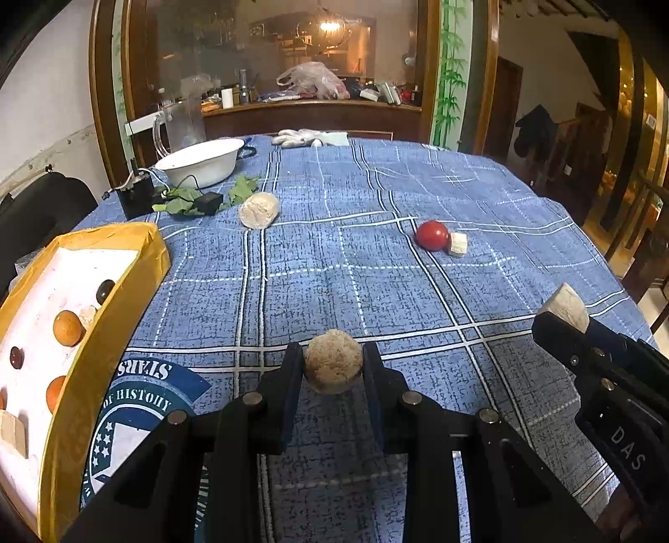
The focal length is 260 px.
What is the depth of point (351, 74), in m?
0.73
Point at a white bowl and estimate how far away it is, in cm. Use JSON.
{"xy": [201, 163], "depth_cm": 28.2}
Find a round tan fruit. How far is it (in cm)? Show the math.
Position in the image: (333, 366)
Edges: (311, 387), (351, 336)
Span in the image = sqrt((351 - 311)^2 + (387 - 336)^2) = 65 px
Real span ≈ 2.8 cm
Depth = focal length * real span / span in the image = 260 * 2.8 / 65 = 11.2 cm
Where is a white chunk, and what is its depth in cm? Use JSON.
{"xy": [458, 243], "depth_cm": 20.9}
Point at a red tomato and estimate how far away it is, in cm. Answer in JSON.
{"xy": [433, 235], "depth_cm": 21.6}
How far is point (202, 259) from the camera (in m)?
0.21
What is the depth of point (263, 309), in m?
0.17
